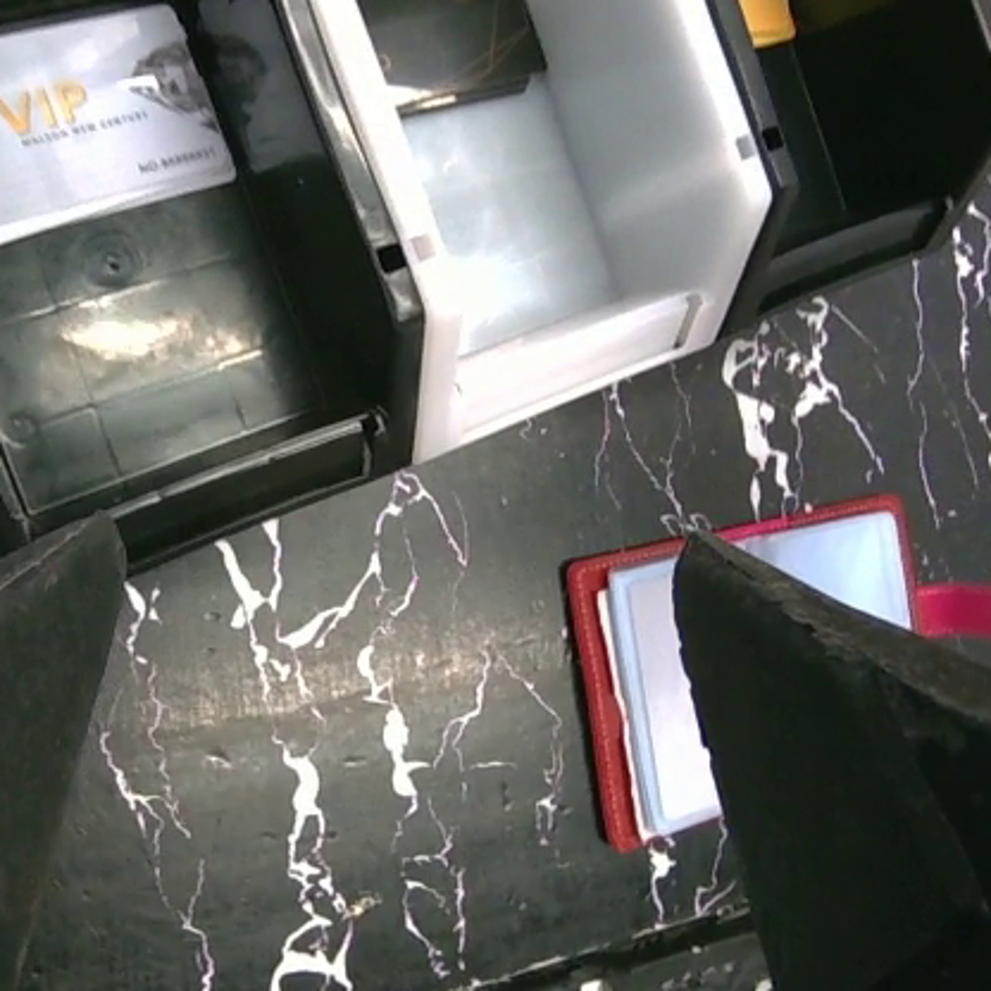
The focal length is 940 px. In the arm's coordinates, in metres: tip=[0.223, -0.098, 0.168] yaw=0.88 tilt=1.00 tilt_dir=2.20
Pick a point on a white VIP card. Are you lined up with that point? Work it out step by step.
White VIP card: at (32, 132)
Where the gripper would land if it went straight down: (242, 525)
Offset right in the image ≈ -0.061 m
Offset up in the image ≈ 0.117 m
Image right, in the arm's axes = (cos(yaw), sin(yaw)) = (cos(0.88), sin(0.88)) = (0.637, 0.771)
Image up, in the arm's axes = (-sin(yaw), cos(yaw)) = (-0.771, 0.637)
Move = offset right × image right + offset up × image up = -0.061 × (0.637, 0.771) + 0.117 × (-0.771, 0.637) = (-0.129, 0.027) m
New position = tip + move = (0.223, -0.098) + (-0.129, 0.027) = (0.094, -0.071) m
Length of the move = √((-0.129)² + 0.027²) = 0.132 m
Lined up (within 0.02 m)? 0.132 ≥ 0.02, so no
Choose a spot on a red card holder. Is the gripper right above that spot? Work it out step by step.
Red card holder: at (949, 611)
Where the gripper would land if it went straight down: (242, 525)
Offset right in the image ≈ 0.298 m
Offset up in the image ≈ -0.037 m
Image right, in the arm's axes = (cos(yaw), sin(yaw)) = (cos(0.88), sin(0.88)) = (0.637, 0.771)
Image up, in the arm's axes = (-sin(yaw), cos(yaw)) = (-0.771, 0.637)
Move = offset right × image right + offset up × image up = 0.298 × (0.637, 0.771) + (-0.037) × (-0.771, 0.637) = (0.218, 0.206) m
New position = tip + move = (0.223, -0.098) + (0.218, 0.206) = (0.441, 0.108) m
Length of the move = √(0.218² + 0.206²) = 0.300 m
Lined up (within 0.02 m)? 0.300 ≥ 0.02, so no
